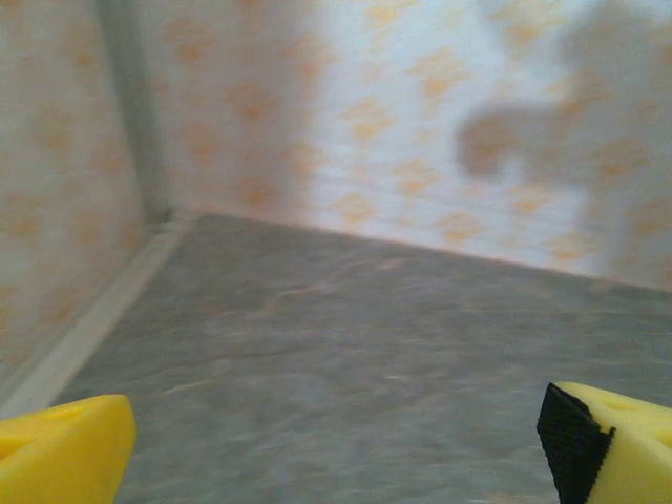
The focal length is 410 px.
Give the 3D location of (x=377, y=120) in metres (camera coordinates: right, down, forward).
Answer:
(0.055, -0.156, 0.485)

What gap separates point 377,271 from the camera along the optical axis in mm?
521

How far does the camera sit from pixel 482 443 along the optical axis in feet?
1.159

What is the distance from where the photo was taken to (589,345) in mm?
451

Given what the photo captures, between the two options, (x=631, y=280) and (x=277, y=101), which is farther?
(x=631, y=280)

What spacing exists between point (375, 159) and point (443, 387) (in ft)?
0.915

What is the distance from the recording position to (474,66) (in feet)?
1.417

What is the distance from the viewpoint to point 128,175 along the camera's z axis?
548 millimetres

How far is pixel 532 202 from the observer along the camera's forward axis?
19.99 inches

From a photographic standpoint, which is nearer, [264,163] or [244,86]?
[244,86]

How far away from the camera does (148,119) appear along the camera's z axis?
52.6 cm

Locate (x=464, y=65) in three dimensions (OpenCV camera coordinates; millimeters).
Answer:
(141, -198, 433)

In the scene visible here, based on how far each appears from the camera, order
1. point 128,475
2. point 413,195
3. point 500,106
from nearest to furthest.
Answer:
point 128,475 → point 500,106 → point 413,195

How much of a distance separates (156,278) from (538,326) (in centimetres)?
44.2

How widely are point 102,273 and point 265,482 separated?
0.358 m

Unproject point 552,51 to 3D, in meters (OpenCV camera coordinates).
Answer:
(0.223, -0.202, 0.410)

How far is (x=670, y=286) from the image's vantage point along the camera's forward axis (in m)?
0.537

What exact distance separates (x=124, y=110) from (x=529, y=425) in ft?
1.841

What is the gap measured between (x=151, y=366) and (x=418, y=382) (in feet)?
0.832

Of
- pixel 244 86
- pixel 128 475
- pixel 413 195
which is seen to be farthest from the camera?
pixel 413 195

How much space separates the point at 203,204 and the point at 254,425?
35.7 cm

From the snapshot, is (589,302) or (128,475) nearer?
(128,475)

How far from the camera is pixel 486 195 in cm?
51.5
